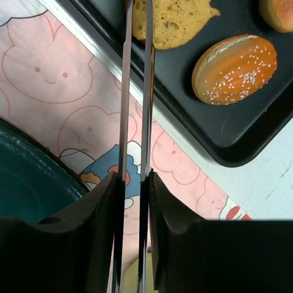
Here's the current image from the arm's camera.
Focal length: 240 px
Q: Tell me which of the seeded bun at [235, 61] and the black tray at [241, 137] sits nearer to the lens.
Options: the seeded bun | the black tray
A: the seeded bun
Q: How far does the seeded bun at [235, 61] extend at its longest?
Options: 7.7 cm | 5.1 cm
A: 7.7 cm
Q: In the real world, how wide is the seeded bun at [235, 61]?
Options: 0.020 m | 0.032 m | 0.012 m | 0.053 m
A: 0.053 m
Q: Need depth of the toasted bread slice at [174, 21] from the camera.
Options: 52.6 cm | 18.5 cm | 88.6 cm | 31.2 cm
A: 18.5 cm
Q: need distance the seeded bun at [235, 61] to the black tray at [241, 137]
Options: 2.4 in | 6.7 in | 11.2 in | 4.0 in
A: 4.0 in
